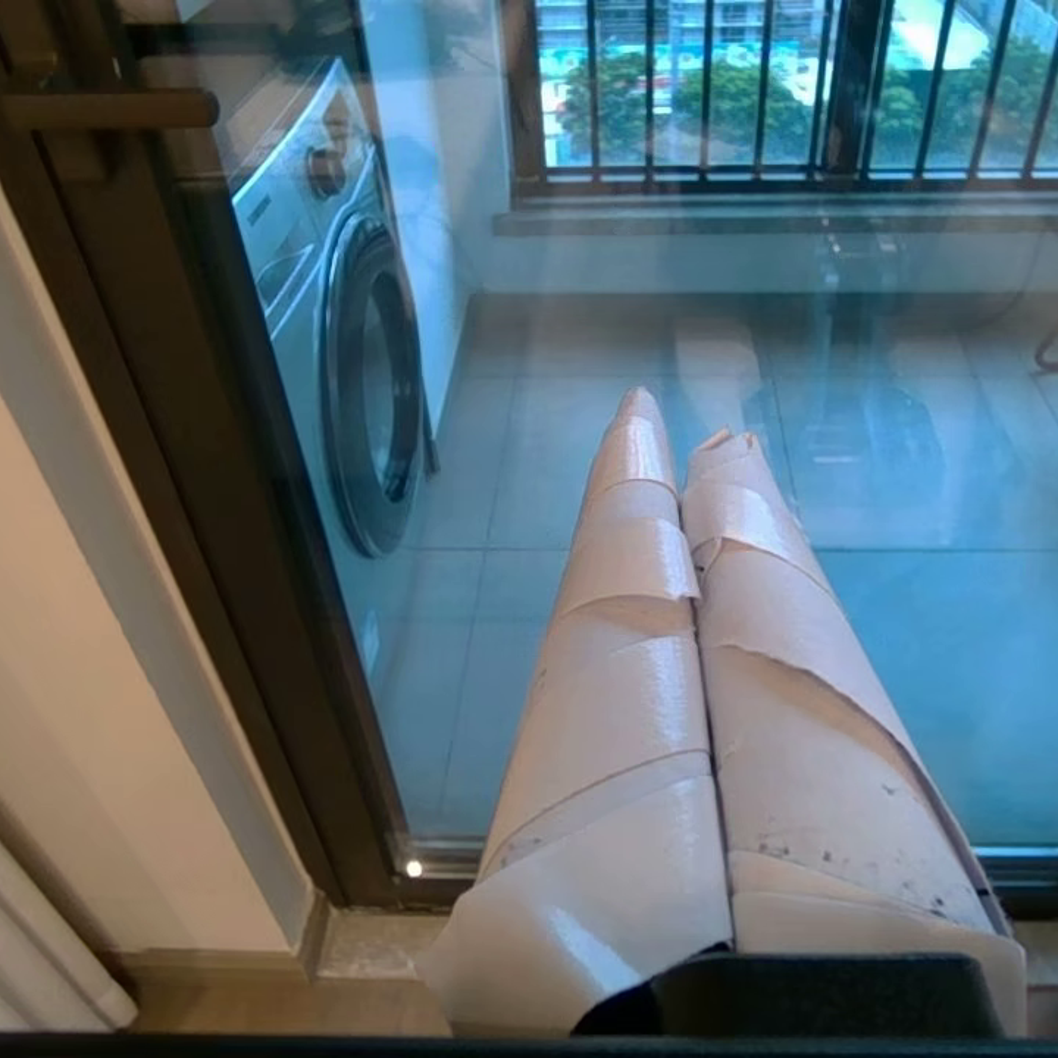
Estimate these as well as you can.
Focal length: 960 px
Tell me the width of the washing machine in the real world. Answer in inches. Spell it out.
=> Four inches
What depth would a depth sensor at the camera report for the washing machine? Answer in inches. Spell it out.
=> Twenty-six inches
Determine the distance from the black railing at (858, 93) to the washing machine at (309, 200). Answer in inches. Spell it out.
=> Fifteen inches
